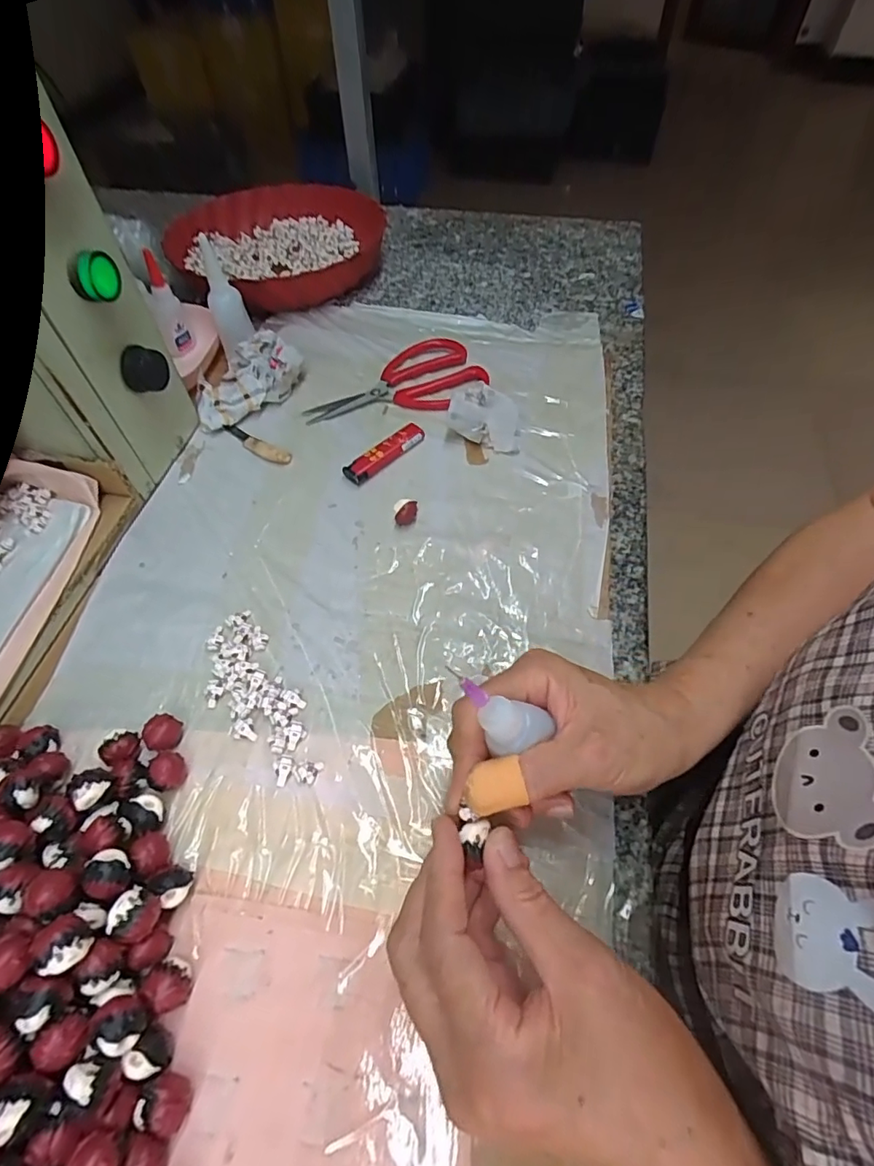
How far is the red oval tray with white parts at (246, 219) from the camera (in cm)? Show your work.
Opposite edges: (163, 248), (382, 248)
Physical size ≈ 25.4 cm
Apparent size = 382 - 163 = 219 px
Focal length ≈ 530 px
Depth = focal length * physical size / apparent size = 530 * 25.4 / 219 = 61.5 cm
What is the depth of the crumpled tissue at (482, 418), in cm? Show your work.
Opposite edges: (482, 383), (482, 447)
Physical size ≈ 5.1 cm
Apparent size = 447 - 383 = 64 px
Depth = focal length * physical size / apparent size = 530 * 5.1 / 64 = 42.2 cm
